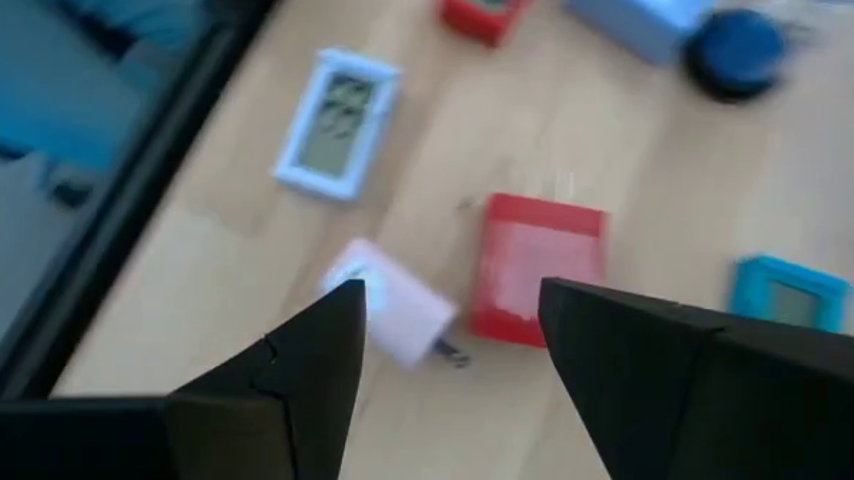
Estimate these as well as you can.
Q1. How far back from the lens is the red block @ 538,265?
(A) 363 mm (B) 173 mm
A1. (B) 173 mm

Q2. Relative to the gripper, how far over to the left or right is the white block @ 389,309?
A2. left 19 mm

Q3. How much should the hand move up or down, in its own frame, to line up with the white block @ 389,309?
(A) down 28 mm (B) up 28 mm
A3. (A) down 28 mm

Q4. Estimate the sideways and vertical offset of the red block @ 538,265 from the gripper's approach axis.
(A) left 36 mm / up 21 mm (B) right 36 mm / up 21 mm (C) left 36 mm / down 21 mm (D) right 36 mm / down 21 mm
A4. (D) right 36 mm / down 21 mm

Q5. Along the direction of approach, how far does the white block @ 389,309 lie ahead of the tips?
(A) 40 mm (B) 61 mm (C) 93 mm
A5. (A) 40 mm

